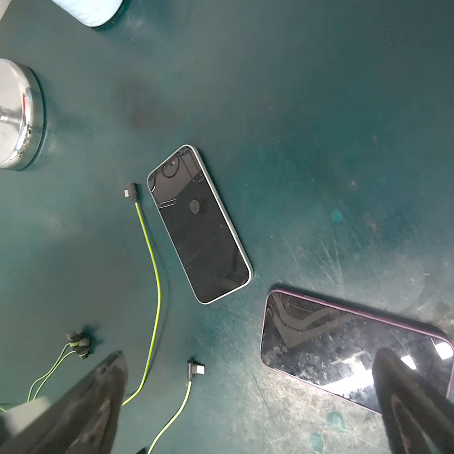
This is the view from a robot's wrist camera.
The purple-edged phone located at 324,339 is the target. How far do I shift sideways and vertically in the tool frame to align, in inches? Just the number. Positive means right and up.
[2.7, -4.0]

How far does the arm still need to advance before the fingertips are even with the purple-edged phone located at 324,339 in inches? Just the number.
3.8

